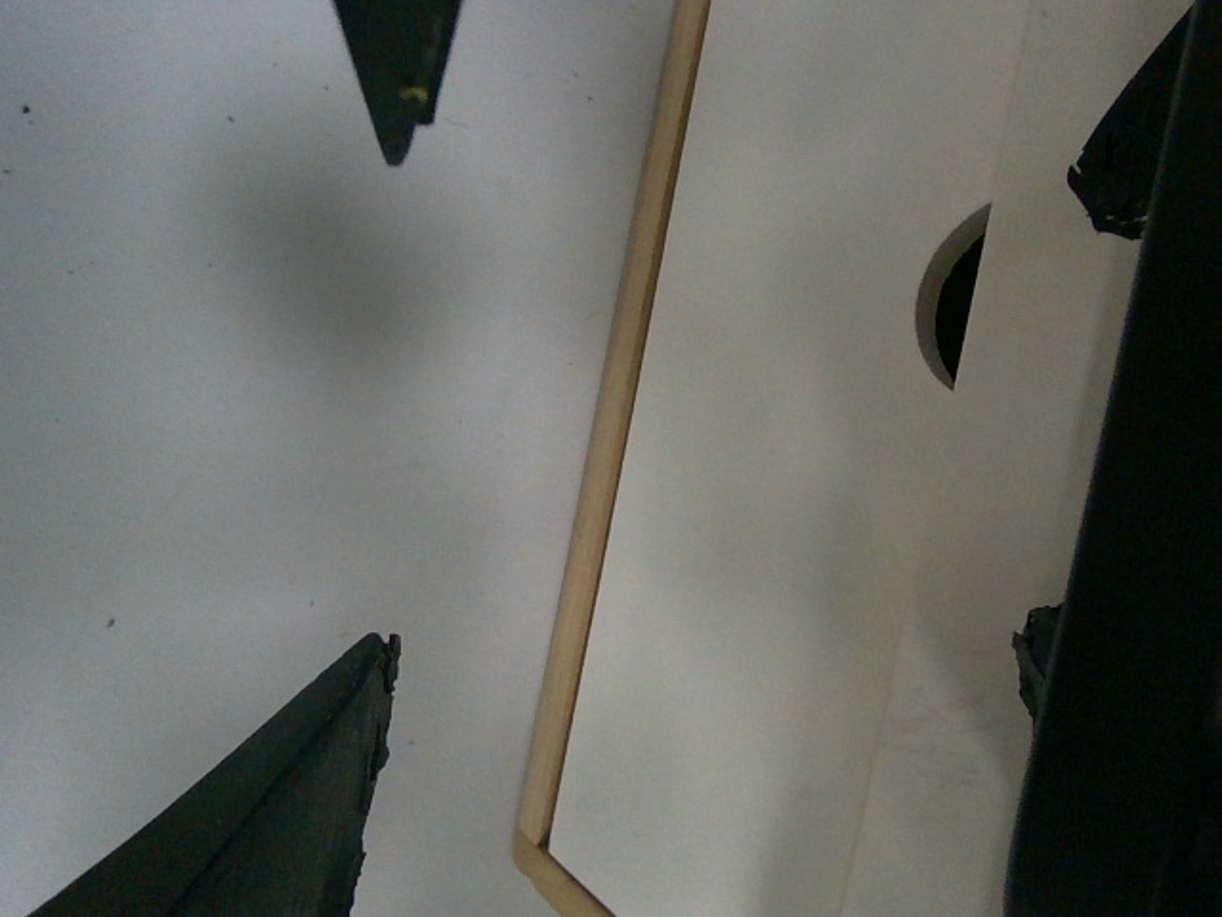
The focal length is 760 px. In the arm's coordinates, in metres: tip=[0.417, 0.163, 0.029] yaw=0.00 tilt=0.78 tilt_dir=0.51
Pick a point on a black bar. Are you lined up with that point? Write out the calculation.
Black bar: pixel (1127, 575)
Where the gripper would land if lowered vertically: (332, 493)
Error right in the picture ≈ 0.002 m
Error up in the picture ≈ 0.020 m, ignoring height (the point only appears below the landing spot because of the viewpoint)
Picture right, in the arm's axes = (cos(yaw), sin(yaw)) = (cos(0.00), sin(0.00)) = (1.000, 0.000)
Picture up, in the arm's axes = (-sin(yaw), cos(yaw)) = (0.000, 1.000)
Move = error right × picture right + error up × picture up = 0.002 × (1.000, 0.000) + 0.020 × (0.000, 1.000) = (0.002, 0.020) m
Target = tip + move = (0.417, 0.163) + (0.002, 0.020) = (0.419, 0.183) m
Length of the move = √(0.002² + 0.020²) = 0.02010 m
Lined up (within 0.02 m)? 0.02010 ≥ 0.02, so no
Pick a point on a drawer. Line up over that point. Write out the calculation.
Drawer: pixel (774, 480)
Where the gripper would land if lowered vertically: (332, 493)
Error right in the picture ≈ 0.071 m
Error up in the picture ≈ 0.007 m
Picture right, in the arm's axes = (cos(yaw), sin(yaw)) = (cos(0.00), sin(0.00)) = (1.000, 0.000)
Picture up, in the arm's axes = (-sin(yaw), cos(yaw)) = (0.000, 1.000)
Move = error right × picture right + error up × picture up = 0.071 × (1.000, 0.000) + 0.007 × (0.000, 1.000) = (0.071, 0.007) m
Target = tip + move = (0.417, 0.163) + (0.071, 0.007) = (0.488, 0.170) m
Length of the move = √(0.071² + 0.007²) = 0.071 m
Lined up already (within 0.02 m)? 0.071 ≥ 0.02, so no
